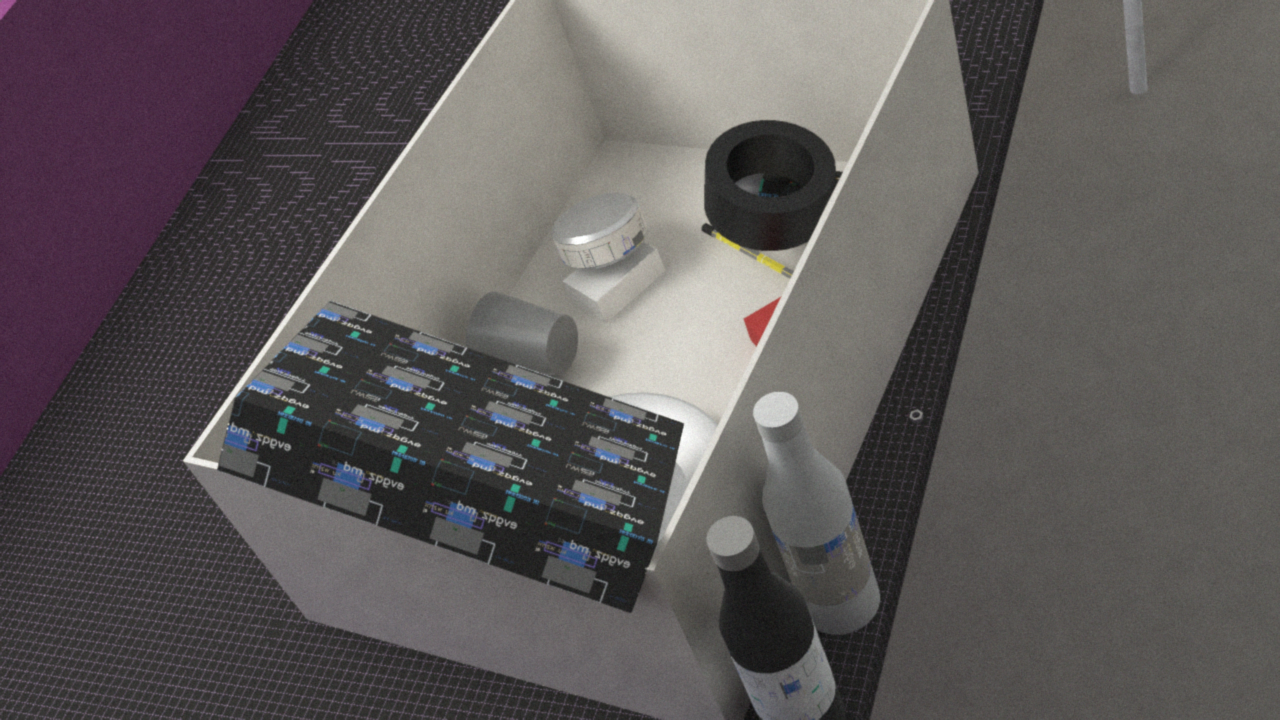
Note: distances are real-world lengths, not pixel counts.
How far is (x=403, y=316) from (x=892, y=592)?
1.601 ft

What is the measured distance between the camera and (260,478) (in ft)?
3.382

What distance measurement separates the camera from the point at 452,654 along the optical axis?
1.282 meters

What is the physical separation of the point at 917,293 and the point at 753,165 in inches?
7.48

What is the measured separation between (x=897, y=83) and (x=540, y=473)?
0.453 m

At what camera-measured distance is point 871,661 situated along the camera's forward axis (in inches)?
46.71

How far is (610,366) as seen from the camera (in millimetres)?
1454

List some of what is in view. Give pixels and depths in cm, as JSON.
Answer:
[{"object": "bottle", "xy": [814, 522], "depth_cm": 110.8}, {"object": "pencil", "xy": [749, 253], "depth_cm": 149.0}]

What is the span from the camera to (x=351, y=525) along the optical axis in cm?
116.6

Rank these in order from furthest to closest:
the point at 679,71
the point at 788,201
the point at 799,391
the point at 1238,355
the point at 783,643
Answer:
1. the point at 1238,355
2. the point at 679,71
3. the point at 788,201
4. the point at 799,391
5. the point at 783,643

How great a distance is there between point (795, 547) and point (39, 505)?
800 mm

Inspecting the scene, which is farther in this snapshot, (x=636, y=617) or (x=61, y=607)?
(x=61, y=607)

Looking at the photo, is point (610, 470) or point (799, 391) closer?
point (610, 470)

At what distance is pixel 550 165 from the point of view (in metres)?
1.586

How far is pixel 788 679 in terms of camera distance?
3.531 feet

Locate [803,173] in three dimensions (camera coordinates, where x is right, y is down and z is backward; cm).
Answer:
(14.5, -16.5, -143.6)

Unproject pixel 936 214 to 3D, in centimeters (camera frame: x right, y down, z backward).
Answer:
(25.7, -12.6, -140.3)

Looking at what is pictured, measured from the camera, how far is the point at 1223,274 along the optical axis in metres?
2.392
